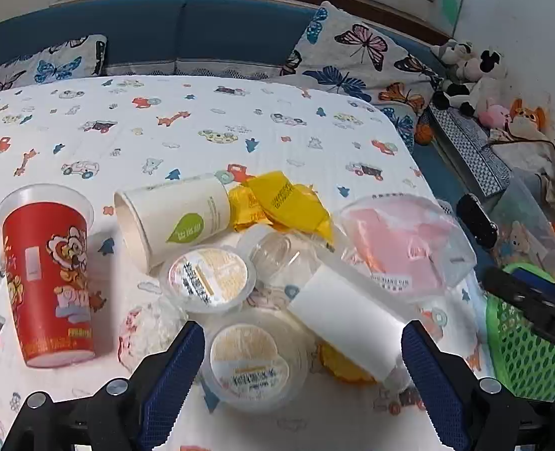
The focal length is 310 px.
the camera and point (372,242) more than 20 cm apart?
A. Yes B. No
A
How far does point (165,335) lie from the point of view of this shot?
A. 17.0 cm B. 11.3 cm
A
At what distance from the camera does point (63,224) appear?
A. 3.2 cm B. 10.2 cm C. 18.1 cm D. 5.7 cm
C
So how far away from us is point (490,362) in this picture?
A. 71.3 cm B. 23.9 cm C. 13.9 cm D. 41.3 cm
B
